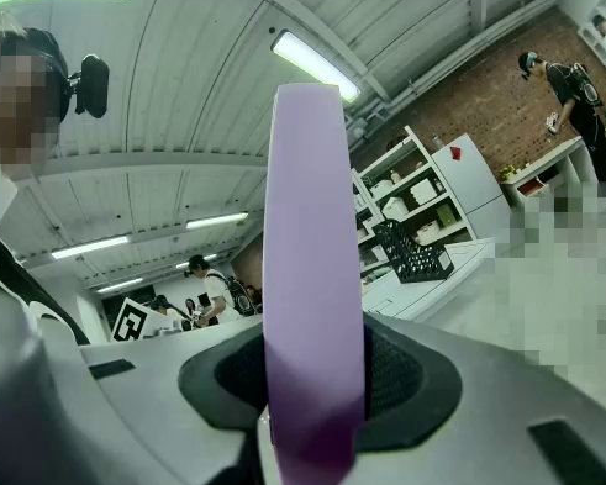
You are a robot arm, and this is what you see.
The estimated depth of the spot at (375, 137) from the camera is 2.82 m.
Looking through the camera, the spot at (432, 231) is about 2.14 m away.
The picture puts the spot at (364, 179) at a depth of 2.88 m.
